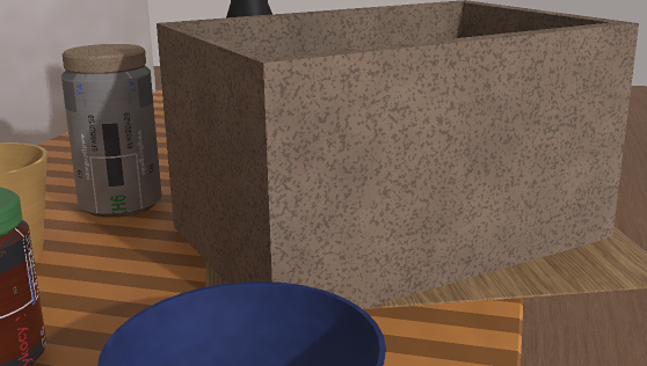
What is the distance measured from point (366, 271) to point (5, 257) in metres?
0.217

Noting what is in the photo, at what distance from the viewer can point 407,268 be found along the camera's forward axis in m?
0.506

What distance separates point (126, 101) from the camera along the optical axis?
628 mm

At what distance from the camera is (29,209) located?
0.555 meters

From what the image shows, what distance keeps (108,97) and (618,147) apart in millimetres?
409

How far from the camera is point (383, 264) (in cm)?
49.4

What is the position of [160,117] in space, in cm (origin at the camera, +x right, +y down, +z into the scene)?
(-21.5, -8.7, 99.4)

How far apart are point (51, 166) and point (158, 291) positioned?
33.8 cm

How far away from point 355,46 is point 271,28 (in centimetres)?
8.2

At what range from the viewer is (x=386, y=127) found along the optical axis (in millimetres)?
464

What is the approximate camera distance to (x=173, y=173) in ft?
1.993

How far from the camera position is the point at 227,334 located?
0.433m

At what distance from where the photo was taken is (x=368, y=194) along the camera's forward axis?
18.57 inches

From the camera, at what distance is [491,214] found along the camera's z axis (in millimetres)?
529

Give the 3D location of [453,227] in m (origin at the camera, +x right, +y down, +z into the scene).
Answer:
(0.090, 0.031, 0.515)

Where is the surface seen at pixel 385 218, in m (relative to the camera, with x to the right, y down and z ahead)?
(0.040, 0.023, 0.484)
